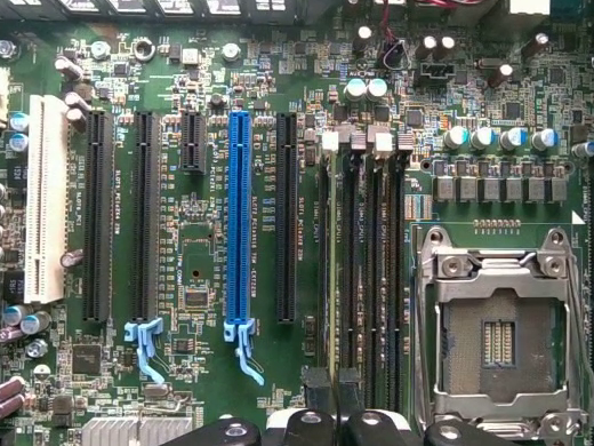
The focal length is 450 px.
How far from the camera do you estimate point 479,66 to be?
20.4cm

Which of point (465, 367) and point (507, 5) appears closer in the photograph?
point (507, 5)

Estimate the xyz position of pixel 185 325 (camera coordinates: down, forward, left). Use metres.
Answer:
(0.045, 0.202, 0.049)

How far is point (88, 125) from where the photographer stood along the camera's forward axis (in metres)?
0.194

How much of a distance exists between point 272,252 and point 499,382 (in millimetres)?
117

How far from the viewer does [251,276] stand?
202mm

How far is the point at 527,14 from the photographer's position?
0.175 meters

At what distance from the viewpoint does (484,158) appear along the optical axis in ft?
0.667

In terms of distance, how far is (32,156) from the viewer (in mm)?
188

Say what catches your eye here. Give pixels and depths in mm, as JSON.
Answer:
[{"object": "open metal processor socket", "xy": [499, 337], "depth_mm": 200}]

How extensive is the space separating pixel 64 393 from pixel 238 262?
0.317ft

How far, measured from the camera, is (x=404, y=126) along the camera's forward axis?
203 mm

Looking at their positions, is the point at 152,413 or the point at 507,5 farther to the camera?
the point at 152,413

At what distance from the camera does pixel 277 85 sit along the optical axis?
203 millimetres

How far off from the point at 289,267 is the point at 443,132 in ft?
0.306

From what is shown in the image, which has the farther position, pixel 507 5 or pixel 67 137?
pixel 67 137

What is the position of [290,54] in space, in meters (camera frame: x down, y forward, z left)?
(-0.077, 0.204, 0.003)

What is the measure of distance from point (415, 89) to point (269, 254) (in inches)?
3.96
